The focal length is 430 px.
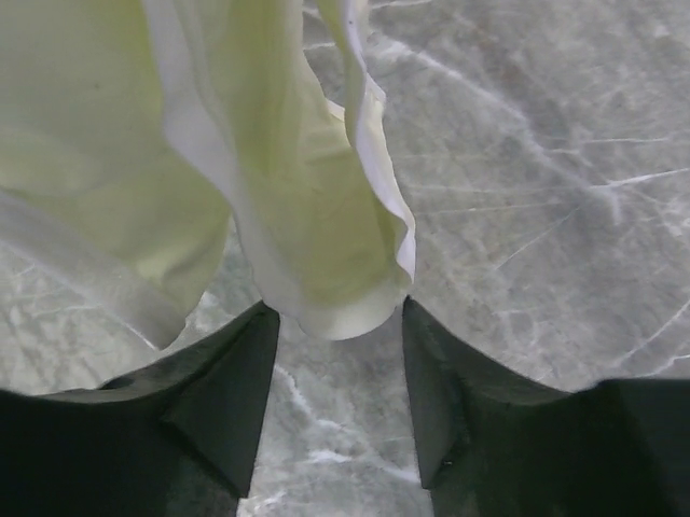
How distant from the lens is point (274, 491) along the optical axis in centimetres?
20.9

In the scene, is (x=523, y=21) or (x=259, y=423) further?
(x=523, y=21)

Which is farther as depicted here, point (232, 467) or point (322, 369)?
point (322, 369)

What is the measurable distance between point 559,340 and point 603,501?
19.9 centimetres

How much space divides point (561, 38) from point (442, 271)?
0.474 feet

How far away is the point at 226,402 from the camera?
3.60 inches

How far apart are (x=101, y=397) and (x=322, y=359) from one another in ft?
0.511

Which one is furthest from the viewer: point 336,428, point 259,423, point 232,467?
point 336,428

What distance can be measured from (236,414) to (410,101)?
18.5 centimetres

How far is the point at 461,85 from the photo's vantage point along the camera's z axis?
228mm

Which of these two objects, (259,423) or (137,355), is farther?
(137,355)

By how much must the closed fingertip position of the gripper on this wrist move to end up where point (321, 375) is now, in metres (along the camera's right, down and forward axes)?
(-0.011, 0.042, 0.065)

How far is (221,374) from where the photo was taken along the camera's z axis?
8.8 centimetres

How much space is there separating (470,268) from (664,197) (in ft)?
0.357

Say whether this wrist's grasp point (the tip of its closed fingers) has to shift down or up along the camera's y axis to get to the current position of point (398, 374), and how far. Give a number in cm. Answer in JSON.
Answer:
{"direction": "down", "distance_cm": 4.1}

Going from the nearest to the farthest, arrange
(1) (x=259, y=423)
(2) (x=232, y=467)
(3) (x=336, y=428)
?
(2) (x=232, y=467)
(1) (x=259, y=423)
(3) (x=336, y=428)

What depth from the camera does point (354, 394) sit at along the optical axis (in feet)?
0.699

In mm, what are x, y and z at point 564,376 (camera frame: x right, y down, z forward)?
(106, 60, 211)

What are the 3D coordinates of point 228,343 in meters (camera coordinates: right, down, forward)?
(-0.030, 0.021, 0.101)

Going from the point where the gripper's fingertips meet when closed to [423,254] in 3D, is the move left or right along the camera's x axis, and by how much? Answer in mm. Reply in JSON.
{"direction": "right", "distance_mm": 41}

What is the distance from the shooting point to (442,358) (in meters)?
0.092

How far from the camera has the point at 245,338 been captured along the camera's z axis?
4.22 inches

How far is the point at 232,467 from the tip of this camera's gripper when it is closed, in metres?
0.065

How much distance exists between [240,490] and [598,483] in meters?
0.093

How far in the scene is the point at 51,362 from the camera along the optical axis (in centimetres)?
21.9

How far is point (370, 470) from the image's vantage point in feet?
0.687

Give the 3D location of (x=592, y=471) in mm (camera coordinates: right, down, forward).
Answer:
(20, 18, 36)
